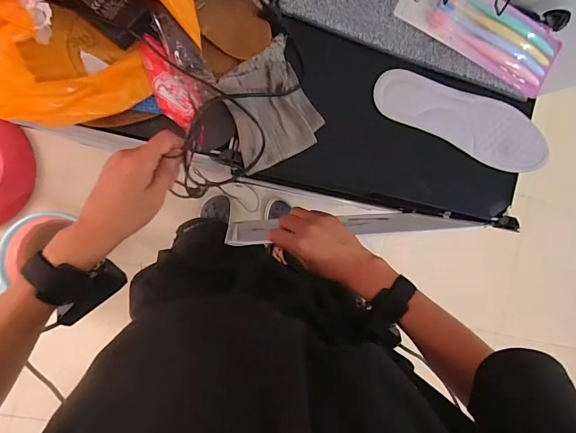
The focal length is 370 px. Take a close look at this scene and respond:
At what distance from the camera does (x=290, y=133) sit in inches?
18.68

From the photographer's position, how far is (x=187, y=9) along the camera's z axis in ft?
1.362

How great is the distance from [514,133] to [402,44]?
0.675 ft

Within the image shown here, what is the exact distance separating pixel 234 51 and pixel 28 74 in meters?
0.231

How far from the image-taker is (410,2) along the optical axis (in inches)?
19.30

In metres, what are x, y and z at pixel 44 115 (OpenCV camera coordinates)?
(-0.262, -0.109, 0.402)

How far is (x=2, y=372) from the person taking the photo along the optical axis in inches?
12.70

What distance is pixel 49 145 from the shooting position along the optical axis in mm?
1260

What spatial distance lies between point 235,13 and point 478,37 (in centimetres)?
33.4

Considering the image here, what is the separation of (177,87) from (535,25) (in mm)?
502

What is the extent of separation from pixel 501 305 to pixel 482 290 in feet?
0.347

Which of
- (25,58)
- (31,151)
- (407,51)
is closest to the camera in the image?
(25,58)

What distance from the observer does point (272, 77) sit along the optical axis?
0.455m

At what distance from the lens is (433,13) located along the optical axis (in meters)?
0.493

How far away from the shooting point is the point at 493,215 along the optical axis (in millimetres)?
544

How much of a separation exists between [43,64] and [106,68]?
6.8cm

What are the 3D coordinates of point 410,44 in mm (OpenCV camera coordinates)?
(167, -233, 500)

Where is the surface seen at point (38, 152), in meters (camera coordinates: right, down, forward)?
(-0.841, -0.216, 1.259)

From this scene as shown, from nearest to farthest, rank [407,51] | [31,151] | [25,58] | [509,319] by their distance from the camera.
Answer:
[25,58] < [407,51] < [31,151] < [509,319]

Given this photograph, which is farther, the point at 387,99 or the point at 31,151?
the point at 31,151

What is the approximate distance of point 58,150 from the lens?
4.168 ft

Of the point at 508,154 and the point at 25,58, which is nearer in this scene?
the point at 25,58
